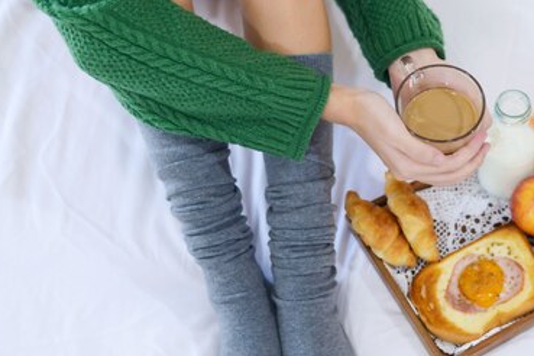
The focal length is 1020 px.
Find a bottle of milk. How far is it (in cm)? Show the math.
Pixel: (510, 145)
Endpoints: (501, 197), (520, 91)
Apparent size = sqrt((520 - 501)^2 + (197 - 91)^2) = 108 px
Physical size: about 11.4 cm
Distance = focal length * physical size / apparent size = 1020 * 11.4 / 108 = 107.7 cm
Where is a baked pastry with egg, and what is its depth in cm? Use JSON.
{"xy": [481, 287], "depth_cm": 106.6}
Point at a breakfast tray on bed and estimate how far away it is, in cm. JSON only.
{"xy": [469, 226], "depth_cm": 113.7}
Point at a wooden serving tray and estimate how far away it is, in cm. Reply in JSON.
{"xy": [521, 321], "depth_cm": 106.2}
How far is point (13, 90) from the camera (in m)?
1.158
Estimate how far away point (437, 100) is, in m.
0.988
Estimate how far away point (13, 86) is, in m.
1.161
